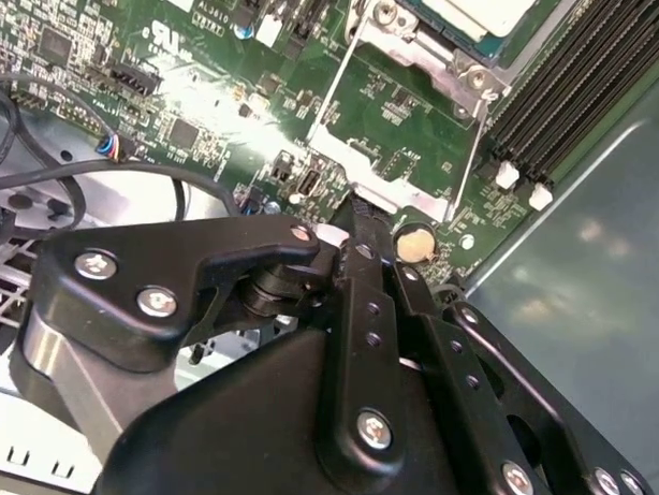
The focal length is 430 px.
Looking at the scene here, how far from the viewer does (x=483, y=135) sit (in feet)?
0.623

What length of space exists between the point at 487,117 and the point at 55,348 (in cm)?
17.9

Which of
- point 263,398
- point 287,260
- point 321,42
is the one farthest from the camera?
point 321,42

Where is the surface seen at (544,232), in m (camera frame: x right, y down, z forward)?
(0.104, -0.007, 0.204)

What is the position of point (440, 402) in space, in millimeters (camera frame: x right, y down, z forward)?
(21, 30, 82)

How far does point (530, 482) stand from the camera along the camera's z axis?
67 millimetres

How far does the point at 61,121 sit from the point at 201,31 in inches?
3.35

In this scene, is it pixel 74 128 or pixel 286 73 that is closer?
pixel 286 73

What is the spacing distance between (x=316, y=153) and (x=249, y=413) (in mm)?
149

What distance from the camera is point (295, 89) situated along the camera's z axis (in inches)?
7.09

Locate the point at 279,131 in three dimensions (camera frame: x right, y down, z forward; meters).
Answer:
(-0.022, -0.052, 0.190)

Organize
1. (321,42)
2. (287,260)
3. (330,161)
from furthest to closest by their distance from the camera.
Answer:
(330,161)
(321,42)
(287,260)

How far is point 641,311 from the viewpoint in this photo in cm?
23.0

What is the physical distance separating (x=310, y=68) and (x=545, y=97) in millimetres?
100

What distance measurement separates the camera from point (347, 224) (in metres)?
0.147

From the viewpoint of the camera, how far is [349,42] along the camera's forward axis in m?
0.167

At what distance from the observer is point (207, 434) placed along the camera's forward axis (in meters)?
0.057

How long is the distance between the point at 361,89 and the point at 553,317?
0.161 metres

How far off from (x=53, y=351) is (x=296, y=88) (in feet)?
0.469

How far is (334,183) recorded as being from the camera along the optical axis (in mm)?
203

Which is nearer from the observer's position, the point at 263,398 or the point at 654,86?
the point at 263,398

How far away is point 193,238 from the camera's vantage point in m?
0.089

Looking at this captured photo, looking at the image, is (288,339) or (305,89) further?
(305,89)
